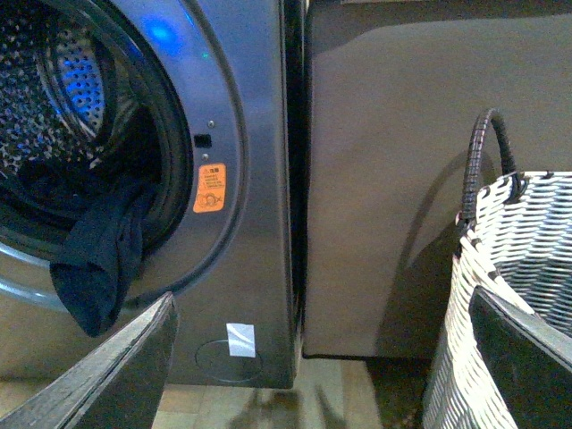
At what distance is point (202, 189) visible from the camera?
353 mm

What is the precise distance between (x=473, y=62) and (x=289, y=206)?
7.49 inches

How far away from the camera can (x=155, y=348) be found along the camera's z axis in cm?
8.5

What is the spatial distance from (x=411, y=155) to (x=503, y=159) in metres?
0.074

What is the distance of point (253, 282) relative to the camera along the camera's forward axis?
15.79 inches

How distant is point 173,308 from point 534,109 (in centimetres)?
29.8

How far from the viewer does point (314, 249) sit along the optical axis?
1.308ft

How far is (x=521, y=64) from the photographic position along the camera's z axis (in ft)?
0.833

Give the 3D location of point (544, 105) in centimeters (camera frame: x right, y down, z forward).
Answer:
(19.5, -8.6, 26.6)

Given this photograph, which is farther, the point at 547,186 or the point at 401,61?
the point at 547,186

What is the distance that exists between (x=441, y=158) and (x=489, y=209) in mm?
74

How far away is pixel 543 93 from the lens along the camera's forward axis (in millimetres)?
262

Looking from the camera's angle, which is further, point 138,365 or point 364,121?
point 364,121

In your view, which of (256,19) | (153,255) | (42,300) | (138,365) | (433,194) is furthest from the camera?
(42,300)

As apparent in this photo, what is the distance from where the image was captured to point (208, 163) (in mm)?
333

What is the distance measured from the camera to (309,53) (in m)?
0.275

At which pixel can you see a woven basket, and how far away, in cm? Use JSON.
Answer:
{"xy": [527, 260], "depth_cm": 36.9}

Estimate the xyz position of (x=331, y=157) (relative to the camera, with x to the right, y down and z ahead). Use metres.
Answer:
(0.040, -0.055, 0.321)
